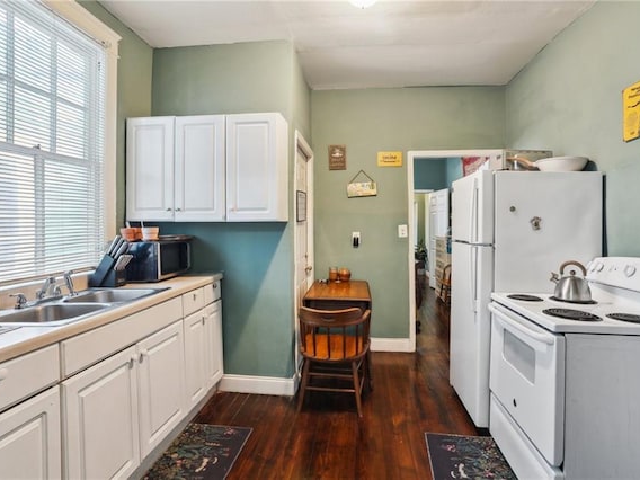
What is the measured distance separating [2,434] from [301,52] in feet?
9.40

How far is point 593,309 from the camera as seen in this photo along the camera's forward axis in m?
1.56

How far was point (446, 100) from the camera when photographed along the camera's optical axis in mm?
3338

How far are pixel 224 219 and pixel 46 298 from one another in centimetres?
105

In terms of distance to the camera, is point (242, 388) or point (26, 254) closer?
point (26, 254)

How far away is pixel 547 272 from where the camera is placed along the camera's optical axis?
197cm

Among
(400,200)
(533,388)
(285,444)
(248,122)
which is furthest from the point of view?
(400,200)

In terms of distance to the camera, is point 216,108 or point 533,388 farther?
point 216,108

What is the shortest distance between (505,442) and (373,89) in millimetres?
3144

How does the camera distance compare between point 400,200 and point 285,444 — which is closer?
point 285,444

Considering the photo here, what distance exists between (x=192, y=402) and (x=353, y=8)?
2.75 meters

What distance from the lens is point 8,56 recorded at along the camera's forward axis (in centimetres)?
165

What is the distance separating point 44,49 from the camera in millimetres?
1842

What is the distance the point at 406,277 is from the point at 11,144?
10.0 feet

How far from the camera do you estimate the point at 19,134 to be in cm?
170

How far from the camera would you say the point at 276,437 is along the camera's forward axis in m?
2.05

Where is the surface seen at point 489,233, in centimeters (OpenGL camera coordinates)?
(103, 4, -200)

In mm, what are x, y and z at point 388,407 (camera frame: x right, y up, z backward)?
(490, -1197, -2371)

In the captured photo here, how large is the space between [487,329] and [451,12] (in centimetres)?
209

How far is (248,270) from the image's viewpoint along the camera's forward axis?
8.43 feet

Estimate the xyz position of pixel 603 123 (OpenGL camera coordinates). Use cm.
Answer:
(173, 71, -198)

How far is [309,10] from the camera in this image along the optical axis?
2.20m

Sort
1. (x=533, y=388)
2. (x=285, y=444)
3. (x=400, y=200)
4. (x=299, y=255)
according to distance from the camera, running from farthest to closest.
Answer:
1. (x=400, y=200)
2. (x=299, y=255)
3. (x=285, y=444)
4. (x=533, y=388)
